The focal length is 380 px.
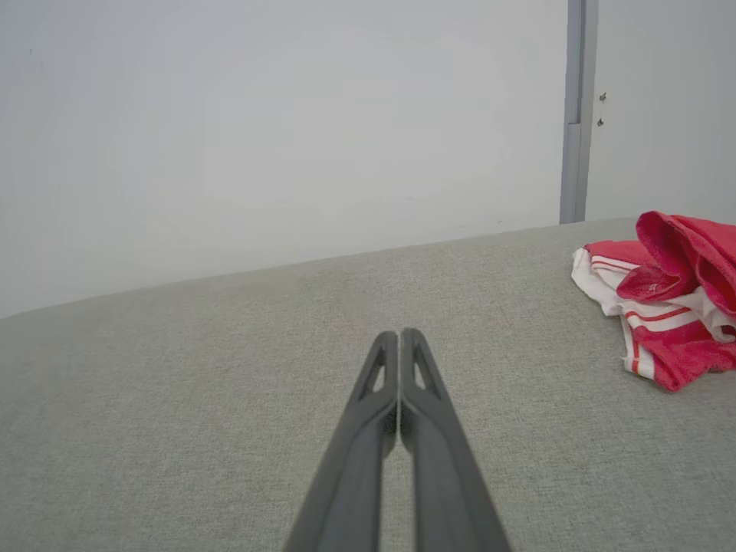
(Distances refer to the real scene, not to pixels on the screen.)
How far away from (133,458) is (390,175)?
500 mm

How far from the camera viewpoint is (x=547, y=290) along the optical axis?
32.6 cm

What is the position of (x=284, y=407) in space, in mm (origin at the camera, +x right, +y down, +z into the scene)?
(-59, 93, 271)

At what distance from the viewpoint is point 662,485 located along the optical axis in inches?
6.92

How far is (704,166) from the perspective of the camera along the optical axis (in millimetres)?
619

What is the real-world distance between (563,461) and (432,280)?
210 mm

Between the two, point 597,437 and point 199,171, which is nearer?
point 597,437

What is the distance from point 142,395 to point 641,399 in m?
0.363

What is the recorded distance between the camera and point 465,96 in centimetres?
55.9

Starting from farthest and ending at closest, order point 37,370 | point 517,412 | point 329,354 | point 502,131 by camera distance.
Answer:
1. point 502,131
2. point 37,370
3. point 329,354
4. point 517,412

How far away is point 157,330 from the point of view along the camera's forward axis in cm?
40.8

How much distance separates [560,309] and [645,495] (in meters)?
0.151

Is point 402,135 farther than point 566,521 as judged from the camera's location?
Yes

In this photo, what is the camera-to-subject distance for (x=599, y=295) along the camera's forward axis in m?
0.300

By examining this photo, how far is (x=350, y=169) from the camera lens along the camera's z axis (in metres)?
0.619

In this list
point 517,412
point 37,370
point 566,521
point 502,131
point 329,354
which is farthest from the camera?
point 502,131

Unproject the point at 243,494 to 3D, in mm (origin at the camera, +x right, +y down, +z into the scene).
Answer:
(-73, 129, 225)

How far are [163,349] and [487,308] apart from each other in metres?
0.303

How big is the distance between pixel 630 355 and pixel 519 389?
0.082 metres

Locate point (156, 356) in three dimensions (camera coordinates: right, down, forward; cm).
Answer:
(-19.7, 7.6, 36.3)

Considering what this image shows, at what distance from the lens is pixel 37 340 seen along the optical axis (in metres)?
0.472

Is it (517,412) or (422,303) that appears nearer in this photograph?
(517,412)

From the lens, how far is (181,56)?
0.548 metres
